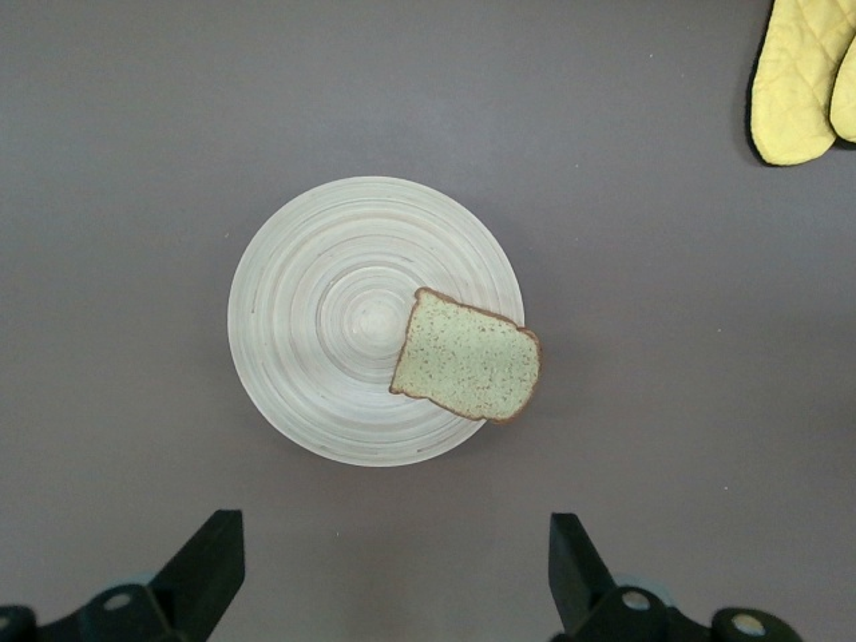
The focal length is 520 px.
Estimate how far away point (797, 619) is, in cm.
63.3
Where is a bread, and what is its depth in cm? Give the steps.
Position in the image: (468, 360)
Edges: (406, 338), (535, 382)
Size in pixels = sqrt((535 - 406)^2 + (382 - 338)^2) = 136 px
Real size ≈ 13.8 cm
Distance = focal length * real size / size in pixels = 520 * 13.8 / 136 = 52.8 cm
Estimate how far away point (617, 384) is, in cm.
57.5
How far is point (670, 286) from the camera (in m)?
0.557
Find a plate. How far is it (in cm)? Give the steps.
Position in the image: (328, 274)
Edges: (317, 452), (423, 186)
Size in pixels = sqrt((423 - 317)^2 + (452 - 186)^2) = 286 px
Real size ≈ 29.8 cm
Distance = focal length * real size / size in pixels = 520 * 29.8 / 286 = 54.2 cm
